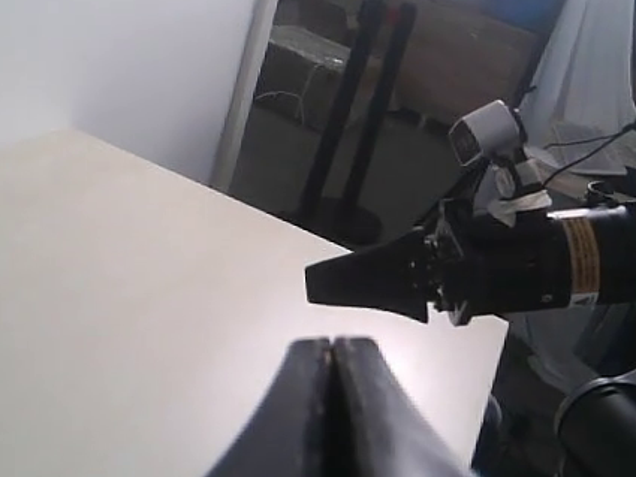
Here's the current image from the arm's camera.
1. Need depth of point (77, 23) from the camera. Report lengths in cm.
101.2 cm
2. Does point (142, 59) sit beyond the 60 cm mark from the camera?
yes
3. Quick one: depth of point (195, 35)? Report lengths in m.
1.325 m
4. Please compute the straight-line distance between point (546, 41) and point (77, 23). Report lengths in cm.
161.8 cm
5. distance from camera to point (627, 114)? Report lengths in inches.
83.8 in
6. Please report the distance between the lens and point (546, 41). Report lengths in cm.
222.0 cm
